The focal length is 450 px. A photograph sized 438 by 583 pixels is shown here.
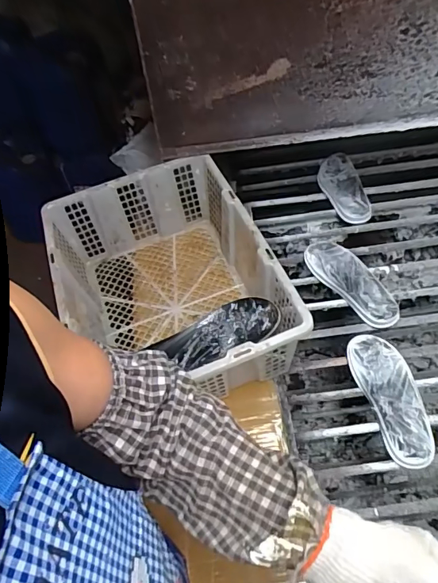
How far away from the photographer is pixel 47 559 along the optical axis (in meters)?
0.27

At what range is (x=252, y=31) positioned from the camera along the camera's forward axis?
0.79m

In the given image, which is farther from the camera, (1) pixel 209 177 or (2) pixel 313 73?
(1) pixel 209 177

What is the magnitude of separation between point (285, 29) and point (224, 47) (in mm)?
110

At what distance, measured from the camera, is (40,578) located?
0.26m

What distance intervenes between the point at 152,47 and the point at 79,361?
638 millimetres

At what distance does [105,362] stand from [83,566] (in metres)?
0.15

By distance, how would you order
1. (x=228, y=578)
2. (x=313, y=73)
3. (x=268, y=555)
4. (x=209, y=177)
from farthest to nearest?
(x=209, y=177)
(x=313, y=73)
(x=228, y=578)
(x=268, y=555)

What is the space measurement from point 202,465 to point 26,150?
6.078 feet

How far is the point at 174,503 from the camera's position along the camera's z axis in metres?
0.46

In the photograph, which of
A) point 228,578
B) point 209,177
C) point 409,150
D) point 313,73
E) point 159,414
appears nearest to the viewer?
point 159,414

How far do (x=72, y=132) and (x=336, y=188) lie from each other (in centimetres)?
118.7

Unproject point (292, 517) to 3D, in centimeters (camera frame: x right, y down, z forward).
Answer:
(6.1, 18.9, 37.8)

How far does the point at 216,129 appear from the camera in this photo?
3.014 ft

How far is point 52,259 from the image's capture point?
79.4 centimetres

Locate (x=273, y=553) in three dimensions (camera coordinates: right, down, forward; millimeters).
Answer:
(45, 217, 375)

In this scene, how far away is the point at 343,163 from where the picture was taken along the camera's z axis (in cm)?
117.1

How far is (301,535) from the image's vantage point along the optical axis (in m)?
0.38

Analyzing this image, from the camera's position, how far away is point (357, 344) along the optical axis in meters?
0.83

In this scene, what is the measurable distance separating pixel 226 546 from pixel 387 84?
85.4cm

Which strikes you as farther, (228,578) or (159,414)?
(228,578)

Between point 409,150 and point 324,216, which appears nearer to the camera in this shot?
point 324,216

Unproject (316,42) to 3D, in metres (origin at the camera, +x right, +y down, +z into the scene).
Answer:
(0.175, -0.445, 0.806)
